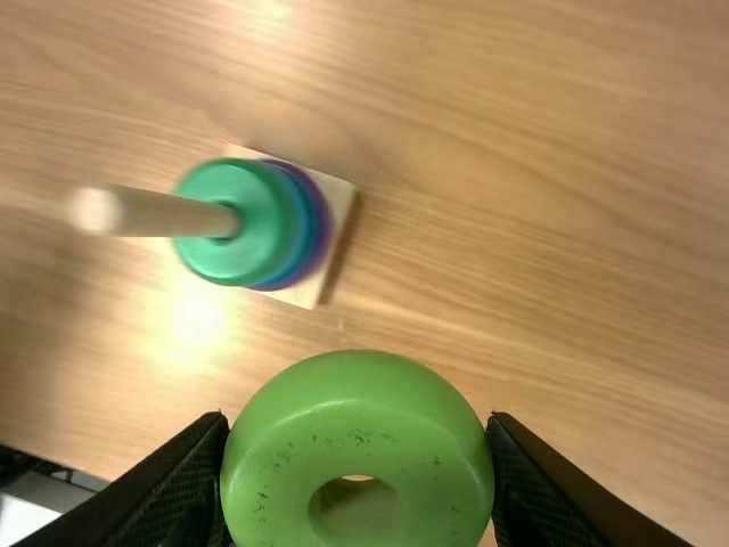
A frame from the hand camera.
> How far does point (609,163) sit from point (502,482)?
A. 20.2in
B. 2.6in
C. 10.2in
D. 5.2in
C.
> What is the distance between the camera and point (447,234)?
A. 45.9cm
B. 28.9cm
B.
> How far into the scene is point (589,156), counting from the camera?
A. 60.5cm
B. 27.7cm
B.
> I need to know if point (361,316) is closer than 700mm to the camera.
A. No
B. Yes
B.
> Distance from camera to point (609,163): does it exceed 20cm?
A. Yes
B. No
A.
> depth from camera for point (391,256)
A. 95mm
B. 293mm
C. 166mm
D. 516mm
B.
